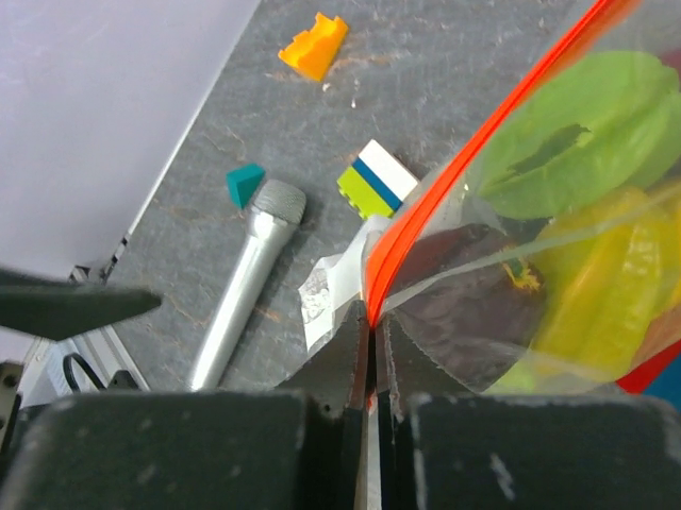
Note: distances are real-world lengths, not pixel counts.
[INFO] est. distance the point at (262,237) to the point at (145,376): 24.7 cm
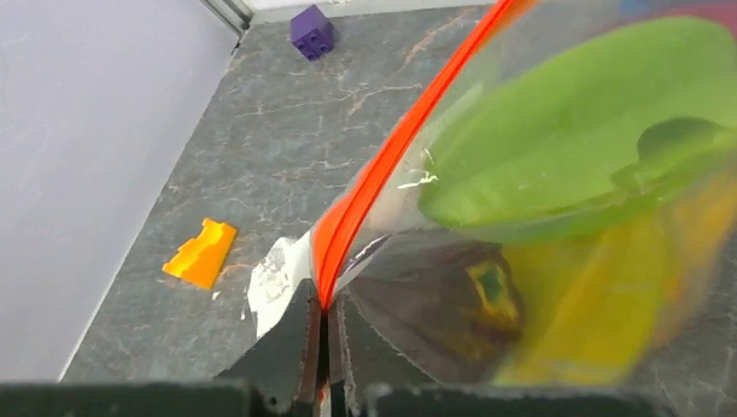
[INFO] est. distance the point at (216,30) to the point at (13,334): 46.7 cm
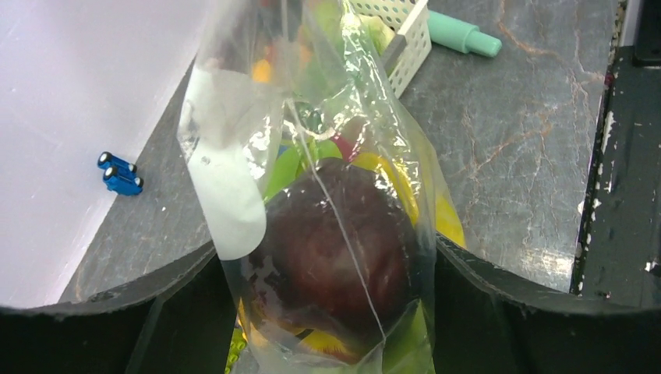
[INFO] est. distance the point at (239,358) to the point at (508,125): 39.3 cm
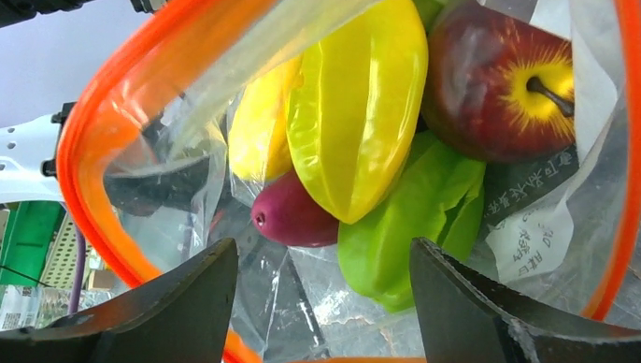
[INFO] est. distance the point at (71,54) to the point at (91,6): 7.8 cm
